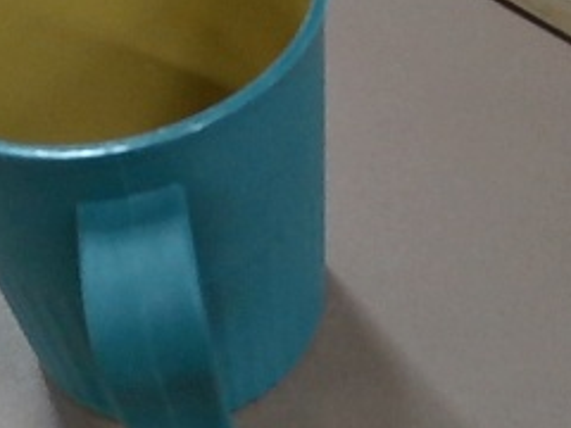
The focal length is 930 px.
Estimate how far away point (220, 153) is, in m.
0.147
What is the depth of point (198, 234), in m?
0.157
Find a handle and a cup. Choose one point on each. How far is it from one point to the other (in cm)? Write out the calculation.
Handle: at (141, 293), depth ≈ 13.9 cm
Cup: at (105, 53), depth ≈ 22.3 cm
Difference in the image plane ≈ 5.0 cm
Depth difference = 22.3 − 13.9 = 8.4 cm
Distance = √(difference in the image plane² + depth difference²) = √(5.0² + 8.4²) = 9.8 cm
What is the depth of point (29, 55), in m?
0.210
